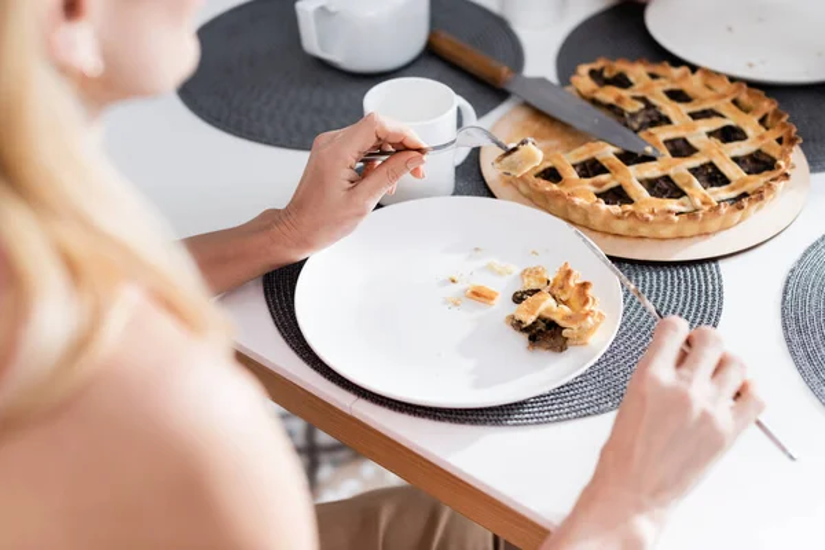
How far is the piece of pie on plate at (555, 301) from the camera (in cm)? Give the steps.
Endpoints: (506, 318), (604, 318)
Physical size ≈ 10.6 cm
Size in pixels = 604 - 506 = 98 px
Focal length ≈ 890 px
Depth = focal length * physical size / size in pixels = 890 * 10.6 / 98 = 96.3 cm
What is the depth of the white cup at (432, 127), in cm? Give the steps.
Endpoints: (417, 77), (417, 199)
Physical size ≈ 16.3 cm
Size in pixels = 199 - 77 = 122 px
Depth = focal length * physical size / size in pixels = 890 * 16.3 / 122 = 118.9 cm
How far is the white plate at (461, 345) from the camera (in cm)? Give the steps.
Endpoints: (295, 301), (623, 301)
Physical size ≈ 37.6 cm
Size in pixels = 623 - 295 = 328 px
Depth = focal length * physical size / size in pixels = 890 * 37.6 / 328 = 102.0 cm
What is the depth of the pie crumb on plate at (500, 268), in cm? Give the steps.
Endpoints: (486, 265), (514, 272)
Physical size ≈ 3.4 cm
Size in pixels = sqrt((514 - 486)^2 + (272 - 265)^2) = 29 px
Depth = focal length * physical size / size in pixels = 890 * 3.4 / 29 = 104.3 cm
